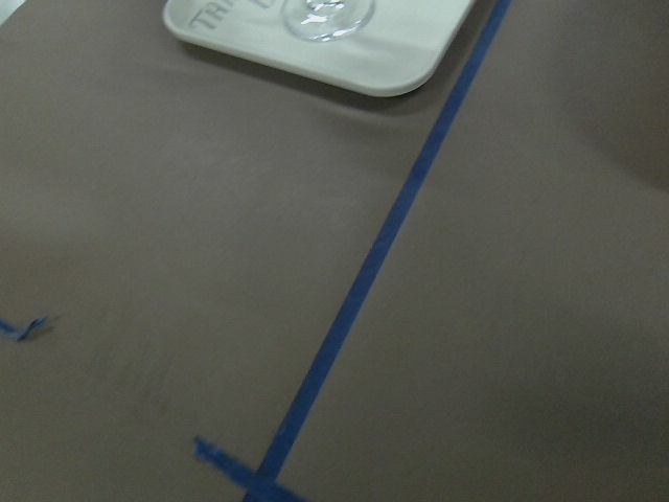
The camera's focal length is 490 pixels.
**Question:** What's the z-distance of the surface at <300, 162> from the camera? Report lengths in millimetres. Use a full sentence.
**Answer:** The distance between the lens and the surface at <300, 162> is 312 millimetres.

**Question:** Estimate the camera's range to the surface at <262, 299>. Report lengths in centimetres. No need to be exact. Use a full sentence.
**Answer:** The camera is separated from the surface at <262, 299> by 27 centimetres.

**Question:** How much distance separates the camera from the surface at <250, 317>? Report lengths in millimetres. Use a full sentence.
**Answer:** From the viewpoint of this photo, the surface at <250, 317> is 269 millimetres away.

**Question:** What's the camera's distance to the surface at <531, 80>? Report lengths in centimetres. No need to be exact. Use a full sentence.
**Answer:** Looking through the camera, the surface at <531, 80> is about 31 centimetres away.

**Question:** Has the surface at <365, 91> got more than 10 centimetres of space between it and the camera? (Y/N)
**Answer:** Y.

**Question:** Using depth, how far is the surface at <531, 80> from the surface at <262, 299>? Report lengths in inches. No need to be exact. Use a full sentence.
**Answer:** Measured point to point, the surface at <531, 80> and the surface at <262, 299> are 9 inches apart.

